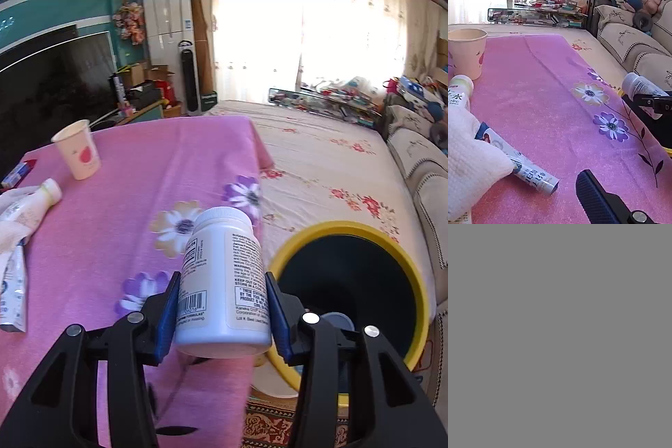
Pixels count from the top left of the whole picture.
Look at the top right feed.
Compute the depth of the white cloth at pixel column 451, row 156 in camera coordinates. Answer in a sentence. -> From the lens, the white cloth at pixel column 451, row 156 is about 15.5 cm away.
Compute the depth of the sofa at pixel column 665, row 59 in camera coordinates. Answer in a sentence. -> From the lens, the sofa at pixel column 665, row 59 is about 144.2 cm away.
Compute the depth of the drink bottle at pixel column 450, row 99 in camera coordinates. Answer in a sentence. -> From the lens, the drink bottle at pixel column 450, row 99 is about 22.1 cm away.
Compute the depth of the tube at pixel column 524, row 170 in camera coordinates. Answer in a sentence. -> From the lens, the tube at pixel column 524, row 170 is about 20.0 cm away.
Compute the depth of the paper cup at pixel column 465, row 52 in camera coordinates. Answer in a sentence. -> From the lens, the paper cup at pixel column 465, row 52 is about 30.5 cm away.
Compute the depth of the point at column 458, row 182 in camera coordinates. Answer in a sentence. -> From the lens, the point at column 458, row 182 is about 14.6 cm away.
